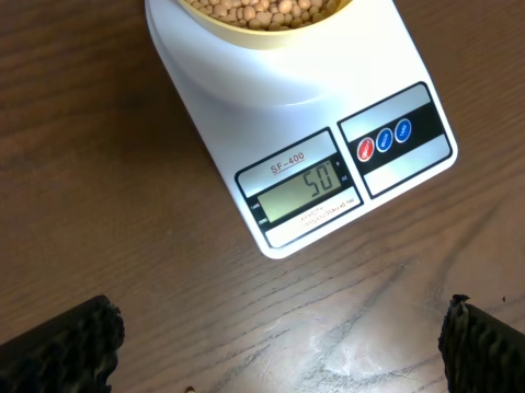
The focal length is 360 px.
Given the gripper's current pointing direction, how far ahead of the fingertips is the yellow bowl seen at column 243, row 37 (m)? Answer: 0.120 m
Estimate the gripper-frame move that brings the fingertips to the scale seen at column 317, row 113. Give it in m. Answer: 0.019 m right, 0.021 m up and 0.153 m forward
Is the yellow bowl seen at column 243, row 37 higher or lower than the gripper's aim point in the wrist camera, and by what distance (m)? Answer: 0.066 m up
need to line the fingers up with the yellow bowl seen at column 243, row 37, which way, left or right? Answer: left
